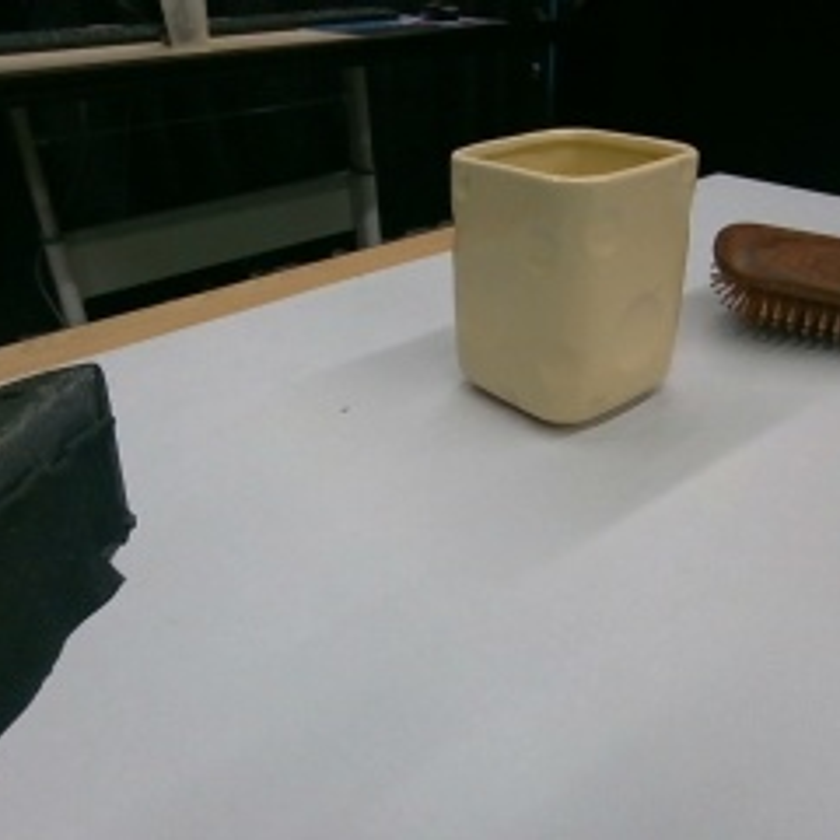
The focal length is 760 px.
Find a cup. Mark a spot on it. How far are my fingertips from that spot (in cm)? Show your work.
Where the fingertips would meet: at (478, 387), depth ≈ 10.8 cm
Cup: at (572, 197), depth ≈ 27.8 cm
Ahead = object depth - fingertip depth = 27.8 - 10.8 = 17.0 cm
Right of the fingertips ≈ 4.2 cm
Down from the fingertips ≈ -7.7 cm
Distance = √(ahead² + right² + down²) = √(17.0² + 4.2² + (-7.7)²) = 19.1 cm
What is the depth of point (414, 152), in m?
2.509
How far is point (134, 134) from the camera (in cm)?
191.3
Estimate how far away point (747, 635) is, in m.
0.234
